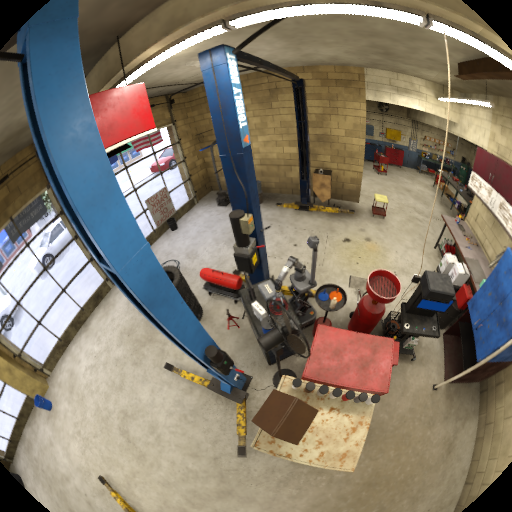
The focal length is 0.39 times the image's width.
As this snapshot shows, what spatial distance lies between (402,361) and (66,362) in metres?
6.546

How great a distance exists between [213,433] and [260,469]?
79.6cm

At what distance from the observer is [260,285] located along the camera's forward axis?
2273mm

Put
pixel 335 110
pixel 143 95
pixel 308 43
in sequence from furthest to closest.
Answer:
pixel 335 110
pixel 308 43
pixel 143 95

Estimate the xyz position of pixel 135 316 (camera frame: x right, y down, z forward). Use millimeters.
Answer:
(-2470, 1240, 3407)

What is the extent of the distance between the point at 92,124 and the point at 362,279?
400.6 centimetres

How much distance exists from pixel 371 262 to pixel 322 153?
330.0cm

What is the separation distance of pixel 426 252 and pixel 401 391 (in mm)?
3329

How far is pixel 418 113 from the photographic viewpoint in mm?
4615

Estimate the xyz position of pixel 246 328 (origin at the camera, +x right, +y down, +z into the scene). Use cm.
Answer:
(-15.2, 116.0, 301.9)

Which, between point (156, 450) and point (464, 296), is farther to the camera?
point (464, 296)

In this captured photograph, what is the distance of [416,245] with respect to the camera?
12.198ft

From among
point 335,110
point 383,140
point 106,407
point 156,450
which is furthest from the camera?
point 383,140

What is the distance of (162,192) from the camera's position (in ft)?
16.718

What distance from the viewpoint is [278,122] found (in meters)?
4.683

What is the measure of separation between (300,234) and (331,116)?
330.9 centimetres

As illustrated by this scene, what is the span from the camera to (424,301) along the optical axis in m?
1.586

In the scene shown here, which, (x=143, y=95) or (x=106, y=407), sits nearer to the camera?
(x=143, y=95)

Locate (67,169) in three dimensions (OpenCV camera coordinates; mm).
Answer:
(-584, -268, 370)

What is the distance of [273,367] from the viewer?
248.6cm

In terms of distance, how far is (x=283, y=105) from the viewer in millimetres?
4268

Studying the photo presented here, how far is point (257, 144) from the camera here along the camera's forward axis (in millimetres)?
5409

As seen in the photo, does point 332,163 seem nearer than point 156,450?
No
